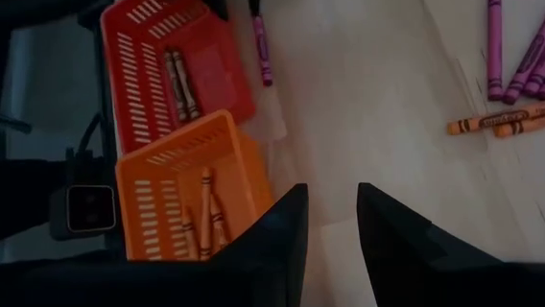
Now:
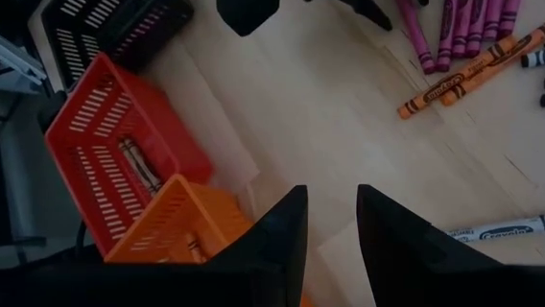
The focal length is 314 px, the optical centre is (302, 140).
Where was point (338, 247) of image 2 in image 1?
[340, 234]
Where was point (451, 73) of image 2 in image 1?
[516, 107]
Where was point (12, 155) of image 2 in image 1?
[23, 36]
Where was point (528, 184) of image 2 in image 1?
out of view
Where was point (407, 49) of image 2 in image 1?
[479, 69]
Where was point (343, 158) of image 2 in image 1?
[376, 152]
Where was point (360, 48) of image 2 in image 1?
[431, 51]
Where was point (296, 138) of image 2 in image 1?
[335, 116]
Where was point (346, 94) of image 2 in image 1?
[401, 91]
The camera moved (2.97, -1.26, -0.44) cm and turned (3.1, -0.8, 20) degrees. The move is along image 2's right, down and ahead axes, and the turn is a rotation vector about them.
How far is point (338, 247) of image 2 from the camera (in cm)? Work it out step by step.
Same point in image 1: (340, 234)
Lens distortion: small
Without the rotation = (340, 234) rotated by (-3.1, 0.8, -20) degrees = (378, 233)
Parallax in x = 378 - 338 = 40 px
Pixels from centre = 378 - 302 = 76 px
Depth = (focal length × move right - pixels from centre × move ahead) / parallax = (314 × 2.97 - 76 × (-0.44)) / 40 = (932.58 - (-33.44)) / 40 = 966.02 / 40 = 24.2 cm
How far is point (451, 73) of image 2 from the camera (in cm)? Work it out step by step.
Same point in image 1: (516, 107)
Lens distortion: small
Without the rotation = (516, 107) rotated by (-3.1, 0.8, -20) degrees = (499, 52)
Parallax in x = 499 - 451 = 48 px
Pixels from centre = 499 - 302 = 197 px
Depth = (focal length × move right - pixels from centre × move ahead) / parallax = (314 × 2.97 - 197 × (-0.44)) / 48 = (932.58 - (-86.68)) / 48 = 1019.26 / 48 = 21.2 cm
